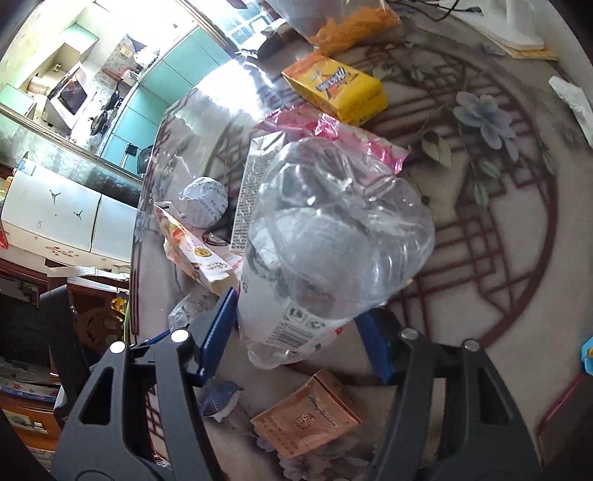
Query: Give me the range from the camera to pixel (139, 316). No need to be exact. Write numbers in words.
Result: thirty-two centimetres
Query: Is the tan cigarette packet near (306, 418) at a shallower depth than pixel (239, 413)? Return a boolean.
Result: true
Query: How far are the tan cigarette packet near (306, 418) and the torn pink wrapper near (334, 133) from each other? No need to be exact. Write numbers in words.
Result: twenty-five centimetres
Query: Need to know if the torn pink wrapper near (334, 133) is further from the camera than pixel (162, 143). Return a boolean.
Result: false
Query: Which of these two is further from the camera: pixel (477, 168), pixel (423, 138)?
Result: pixel (423, 138)
